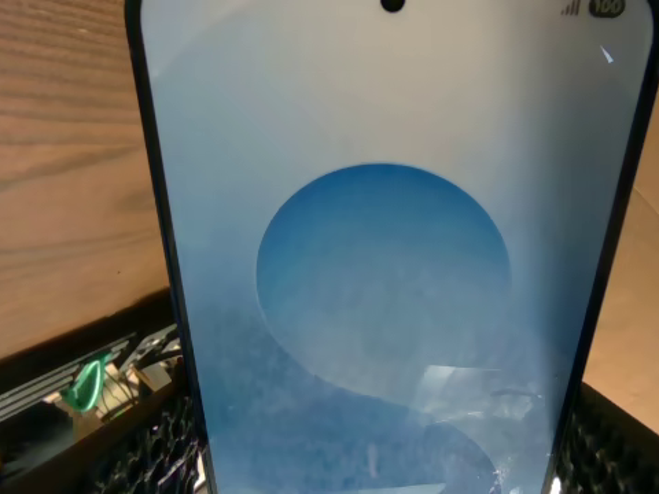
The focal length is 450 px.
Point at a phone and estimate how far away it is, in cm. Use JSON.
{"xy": [394, 316], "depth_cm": 7.7}
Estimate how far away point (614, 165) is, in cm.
6.7
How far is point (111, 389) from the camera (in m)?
0.370
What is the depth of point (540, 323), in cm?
7.7
